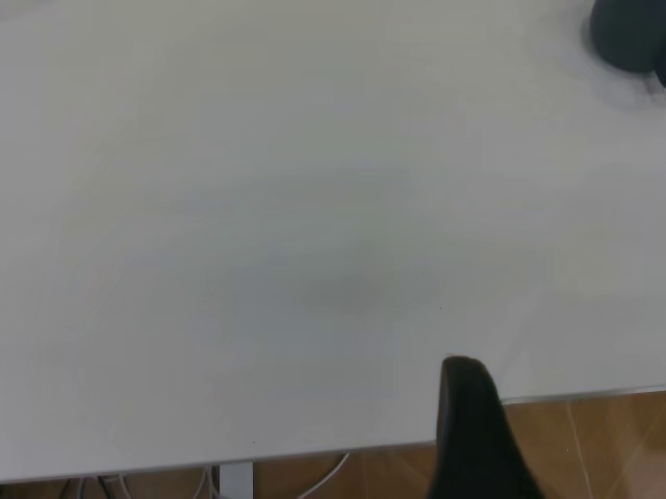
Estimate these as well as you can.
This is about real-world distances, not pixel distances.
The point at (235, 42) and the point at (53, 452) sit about 0.393 metres from each other.
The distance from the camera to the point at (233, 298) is 0.504 metres.
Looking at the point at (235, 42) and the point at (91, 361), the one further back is the point at (235, 42).
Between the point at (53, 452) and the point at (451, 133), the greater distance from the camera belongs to the point at (451, 133).
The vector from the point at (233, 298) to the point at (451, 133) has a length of 0.240 metres.
